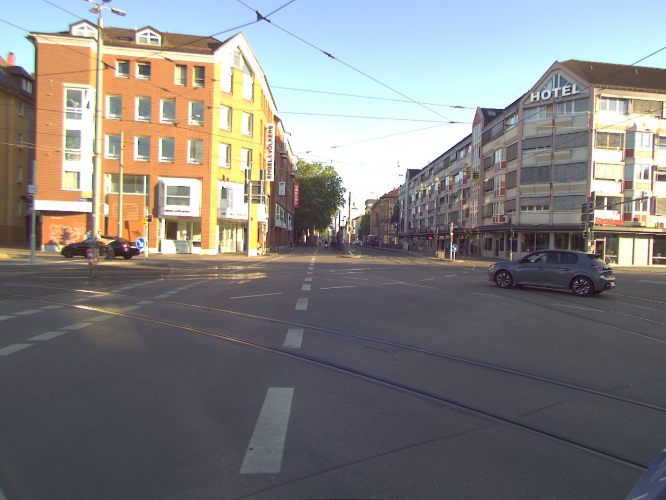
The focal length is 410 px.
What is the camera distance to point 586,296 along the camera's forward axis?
12.4 meters

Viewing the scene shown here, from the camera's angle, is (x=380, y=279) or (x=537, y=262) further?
(x=380, y=279)

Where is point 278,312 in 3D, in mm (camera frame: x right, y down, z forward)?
(-1071, 1189, 8272)

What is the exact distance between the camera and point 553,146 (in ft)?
134

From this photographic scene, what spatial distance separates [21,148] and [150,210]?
62.0 ft

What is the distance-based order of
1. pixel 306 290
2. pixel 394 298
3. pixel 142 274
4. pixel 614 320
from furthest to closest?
1. pixel 142 274
2. pixel 306 290
3. pixel 394 298
4. pixel 614 320

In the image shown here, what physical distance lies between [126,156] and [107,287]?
28397mm

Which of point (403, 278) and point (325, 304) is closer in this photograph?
point (325, 304)

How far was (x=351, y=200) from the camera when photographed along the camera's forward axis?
145ft

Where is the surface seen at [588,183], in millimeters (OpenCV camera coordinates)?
(24320, -6023, 38564)

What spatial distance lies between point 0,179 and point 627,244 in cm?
6094

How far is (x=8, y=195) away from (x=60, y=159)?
12.4 meters

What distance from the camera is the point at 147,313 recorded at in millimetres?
7756

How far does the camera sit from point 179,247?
37654 millimetres

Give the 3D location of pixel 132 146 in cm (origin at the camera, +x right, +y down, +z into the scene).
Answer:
(-1706, -848, 3569)

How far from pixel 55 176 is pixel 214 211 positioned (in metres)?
12.6

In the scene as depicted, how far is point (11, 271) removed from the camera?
1463cm

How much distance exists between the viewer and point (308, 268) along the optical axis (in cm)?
2084

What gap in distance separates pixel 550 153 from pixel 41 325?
44.4 meters

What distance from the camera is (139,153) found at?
139ft

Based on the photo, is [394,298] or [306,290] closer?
[394,298]

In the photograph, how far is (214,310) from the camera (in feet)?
27.4

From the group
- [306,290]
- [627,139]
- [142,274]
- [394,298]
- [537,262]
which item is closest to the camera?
[394,298]
